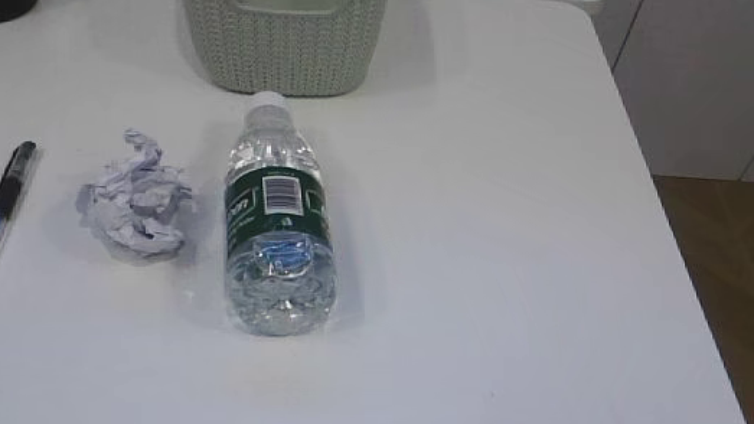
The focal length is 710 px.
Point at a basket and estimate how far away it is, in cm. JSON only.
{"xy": [286, 38], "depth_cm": 50.2}
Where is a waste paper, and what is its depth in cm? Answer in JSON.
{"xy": [134, 211], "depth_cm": 40.8}
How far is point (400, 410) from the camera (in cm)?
38.7
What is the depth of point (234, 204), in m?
0.408
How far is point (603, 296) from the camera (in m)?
0.455
